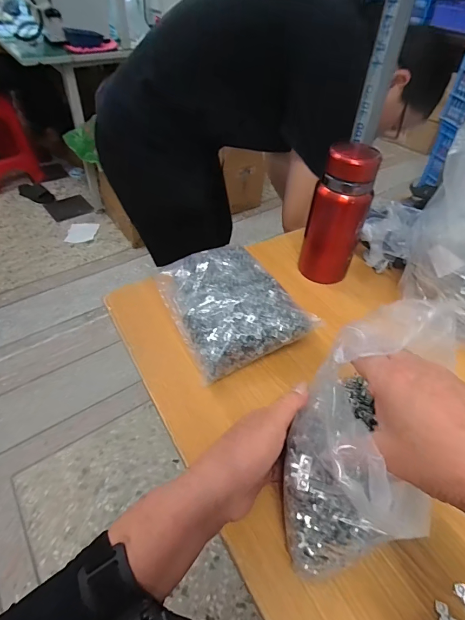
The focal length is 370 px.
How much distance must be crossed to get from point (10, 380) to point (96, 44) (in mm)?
1532

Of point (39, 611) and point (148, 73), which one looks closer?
point (39, 611)

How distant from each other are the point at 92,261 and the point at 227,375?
65.15 inches

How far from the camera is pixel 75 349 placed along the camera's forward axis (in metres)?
1.512

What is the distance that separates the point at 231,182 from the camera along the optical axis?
6.797 feet

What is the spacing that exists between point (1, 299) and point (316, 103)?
163.6 centimetres

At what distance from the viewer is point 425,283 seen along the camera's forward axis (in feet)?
1.800

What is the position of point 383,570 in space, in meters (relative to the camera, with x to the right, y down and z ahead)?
(0.136, 0.234, 0.333)

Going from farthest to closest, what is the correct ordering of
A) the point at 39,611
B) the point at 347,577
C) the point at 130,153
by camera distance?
the point at 130,153
the point at 347,577
the point at 39,611

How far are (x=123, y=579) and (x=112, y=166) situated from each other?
80.1cm

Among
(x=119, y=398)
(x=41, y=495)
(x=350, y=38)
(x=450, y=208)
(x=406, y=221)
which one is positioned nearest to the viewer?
(x=450, y=208)

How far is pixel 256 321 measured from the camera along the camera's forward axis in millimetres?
458

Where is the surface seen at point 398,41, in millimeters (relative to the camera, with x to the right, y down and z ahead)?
(211, -340, 471)

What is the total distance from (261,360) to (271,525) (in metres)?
0.193

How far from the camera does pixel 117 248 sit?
205.4 centimetres

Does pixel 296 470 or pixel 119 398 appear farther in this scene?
pixel 119 398

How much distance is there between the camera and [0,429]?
1272 mm

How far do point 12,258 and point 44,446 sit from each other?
123.4 centimetres

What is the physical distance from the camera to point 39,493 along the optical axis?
108.1 cm

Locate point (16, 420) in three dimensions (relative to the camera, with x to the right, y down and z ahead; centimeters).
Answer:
(-74.8, 38.1, 128.8)

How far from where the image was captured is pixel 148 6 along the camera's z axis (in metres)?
1.794

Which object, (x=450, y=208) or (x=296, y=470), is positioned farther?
(x=450, y=208)

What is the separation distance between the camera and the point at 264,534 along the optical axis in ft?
1.141
